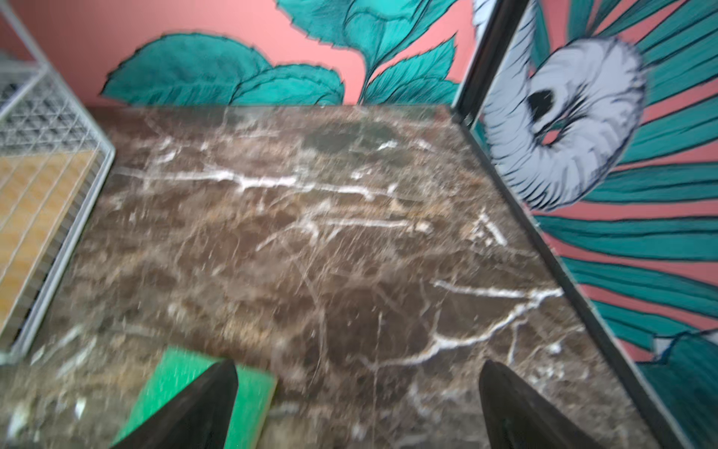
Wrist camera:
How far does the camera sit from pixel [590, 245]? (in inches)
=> Along the camera's viewing axis, pixel [590, 245] is 10.6 inches out.
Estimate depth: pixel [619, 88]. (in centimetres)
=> The estimated depth of pixel [619, 88] from the camera is 23.6 centimetres.
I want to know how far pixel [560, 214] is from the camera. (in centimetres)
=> The z-distance from the camera to pixel [560, 214] is 30.1 centimetres.
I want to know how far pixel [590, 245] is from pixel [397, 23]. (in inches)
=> The straight-line distance between pixel [590, 245] and pixel [397, 23] is 13.8 inches.
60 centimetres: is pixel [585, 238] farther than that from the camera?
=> nope
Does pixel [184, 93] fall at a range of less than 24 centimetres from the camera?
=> nope
